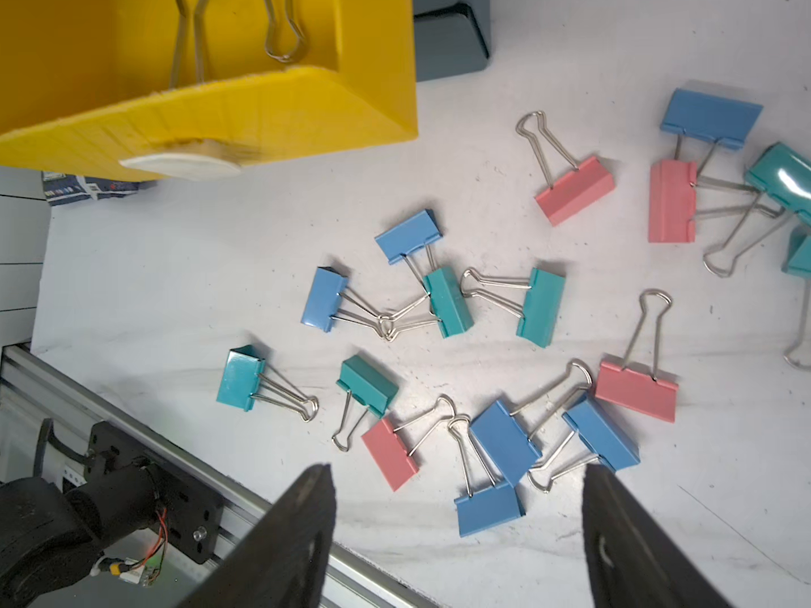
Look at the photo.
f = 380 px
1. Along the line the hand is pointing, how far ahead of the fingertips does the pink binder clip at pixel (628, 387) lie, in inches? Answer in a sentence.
Moving straight along its axis, the tool tip reaches the level of the pink binder clip at pixel (628, 387) after 5.5 in.
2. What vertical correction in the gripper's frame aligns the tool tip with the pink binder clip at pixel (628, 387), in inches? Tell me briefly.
Move 3.9 in down.
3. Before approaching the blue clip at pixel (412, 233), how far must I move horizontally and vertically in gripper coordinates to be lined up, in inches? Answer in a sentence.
The gripper should go 1.5 in to the left and 1.1 in down.
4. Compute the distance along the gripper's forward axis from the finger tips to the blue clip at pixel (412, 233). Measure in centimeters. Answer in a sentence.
Along the gripper's pointing direction, the blue clip at pixel (412, 233) lies ahead of the fingertips by 22.8 cm.
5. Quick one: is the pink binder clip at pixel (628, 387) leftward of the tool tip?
no
